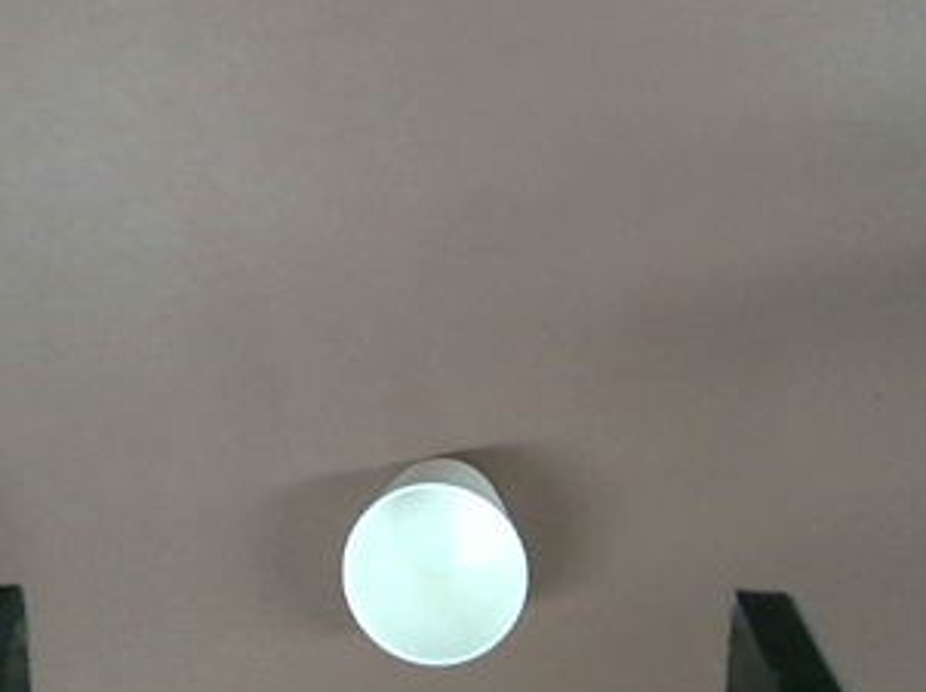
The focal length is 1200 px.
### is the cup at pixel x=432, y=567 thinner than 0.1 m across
yes

